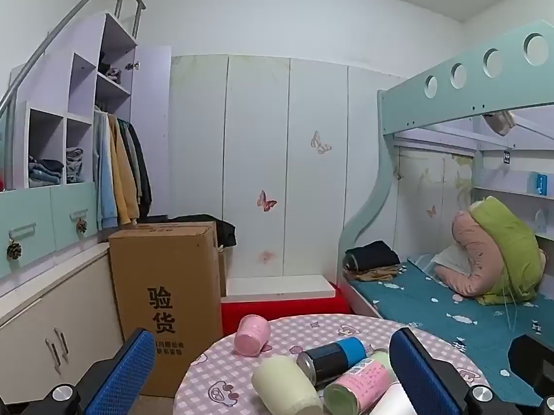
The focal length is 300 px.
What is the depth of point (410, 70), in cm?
176.6
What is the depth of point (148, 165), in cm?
163.2
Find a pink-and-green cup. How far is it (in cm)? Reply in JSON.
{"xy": [352, 388], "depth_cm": 36.8}
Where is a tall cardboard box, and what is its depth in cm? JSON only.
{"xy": [169, 302], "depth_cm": 118.4}
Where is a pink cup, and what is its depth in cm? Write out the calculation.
Location: (252, 334)
Edges: (245, 356), (257, 315)
Size in pixels = sqrt((257 - 245)^2 + (356 - 315)^2) = 43 px
True size: about 8.6 cm
Distance = focal length * true size / size in pixels = 300 * 8.6 / 43 = 60.0 cm
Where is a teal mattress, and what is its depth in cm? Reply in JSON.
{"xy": [491, 316], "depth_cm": 116.4}
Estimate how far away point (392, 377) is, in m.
0.415
